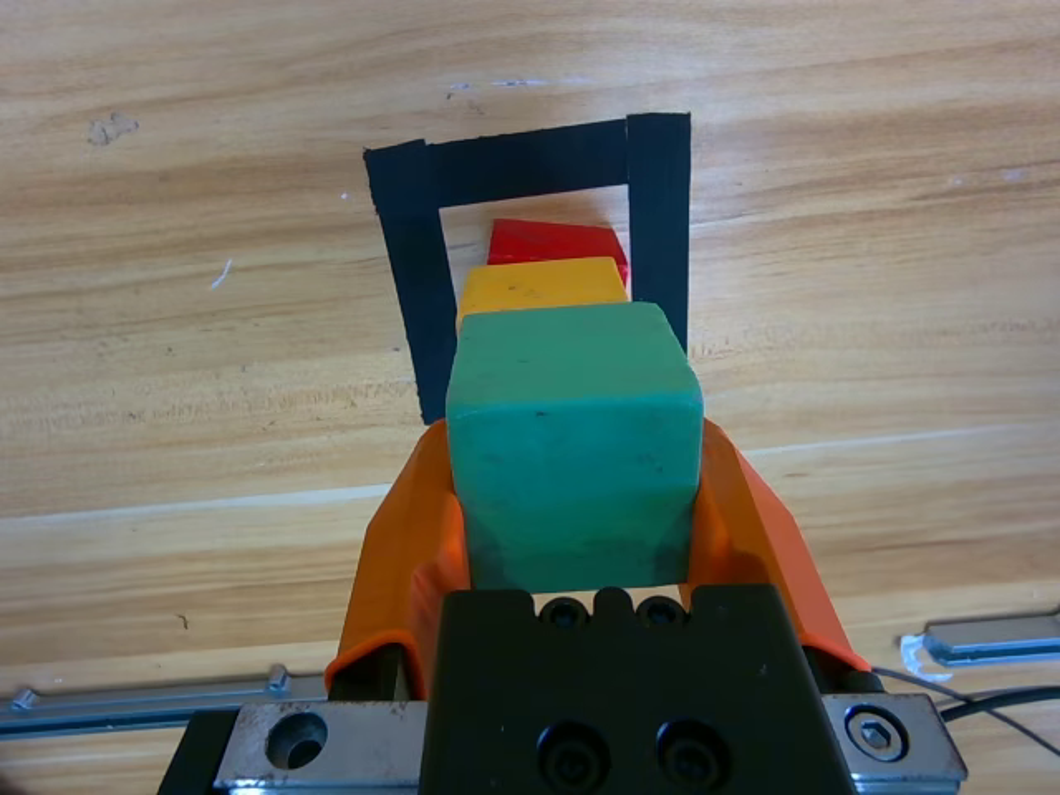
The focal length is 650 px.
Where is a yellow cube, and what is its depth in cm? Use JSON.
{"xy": [554, 282], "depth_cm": 15.9}
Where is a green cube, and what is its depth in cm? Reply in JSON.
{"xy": [575, 401], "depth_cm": 10.5}
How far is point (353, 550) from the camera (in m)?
0.289
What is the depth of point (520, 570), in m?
0.120
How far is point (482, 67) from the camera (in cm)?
19.2
